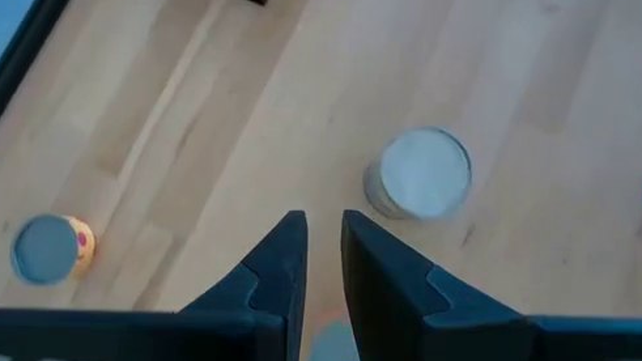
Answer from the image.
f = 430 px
The horizontal offset in the image from the tool tip to the white can near x=419, y=175 is 4 inches to the right.
In the gripper's forward direction, the gap from the tips to the white can near x=419, y=175 measures 8 inches.
